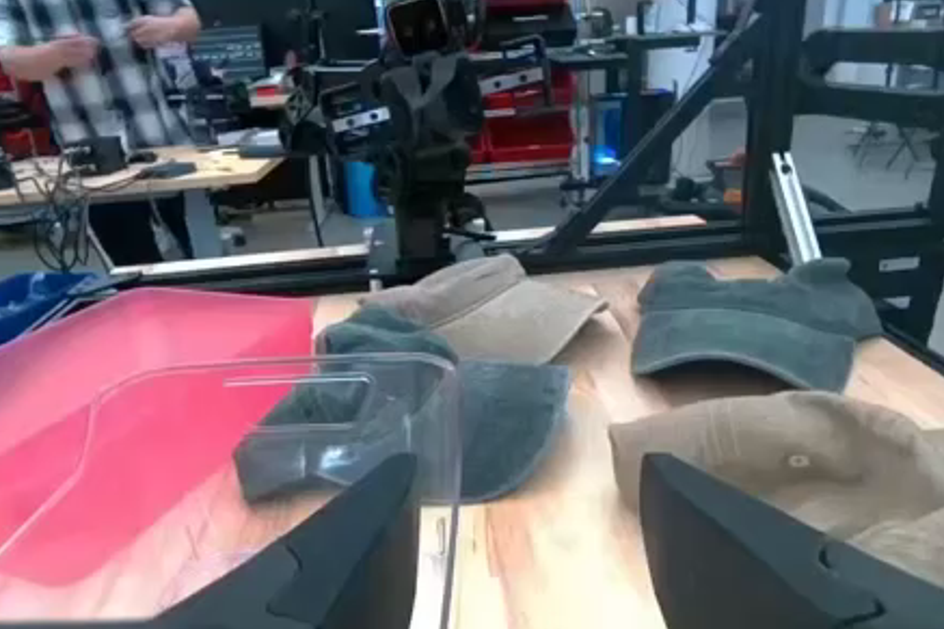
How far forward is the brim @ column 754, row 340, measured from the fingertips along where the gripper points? ~36.3 cm
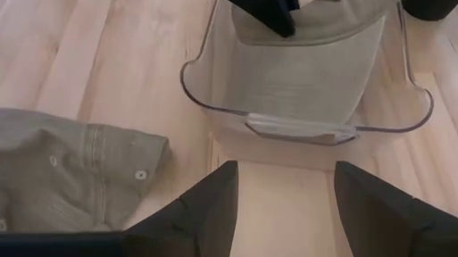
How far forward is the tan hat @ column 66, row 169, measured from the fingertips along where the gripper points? ~11.1 cm
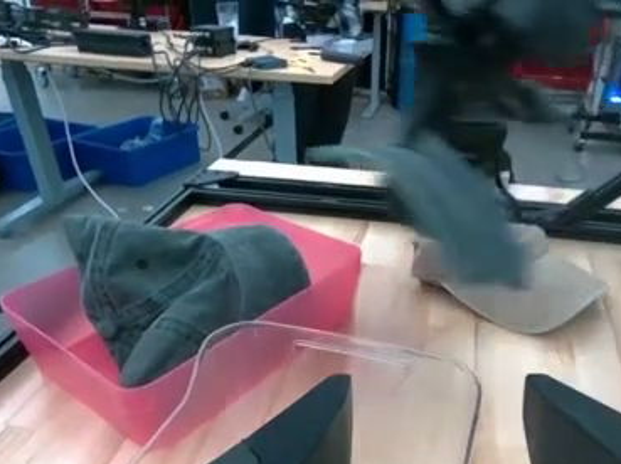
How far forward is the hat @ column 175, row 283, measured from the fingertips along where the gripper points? ~33.6 cm
